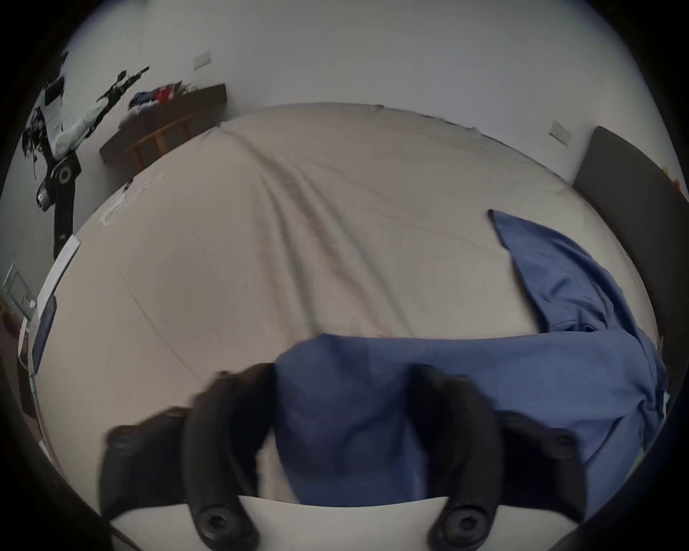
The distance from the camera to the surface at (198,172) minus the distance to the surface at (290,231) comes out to 10.7 cm.
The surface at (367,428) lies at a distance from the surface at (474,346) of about 9.4 cm.
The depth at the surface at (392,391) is 11.3 cm.
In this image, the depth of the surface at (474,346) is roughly 12.5 cm.
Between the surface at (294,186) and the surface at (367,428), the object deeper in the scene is the surface at (294,186).
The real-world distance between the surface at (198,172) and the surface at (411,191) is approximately 36.4 cm.
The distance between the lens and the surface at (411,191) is 22.7 cm.
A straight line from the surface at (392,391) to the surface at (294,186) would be 22.9 cm long.
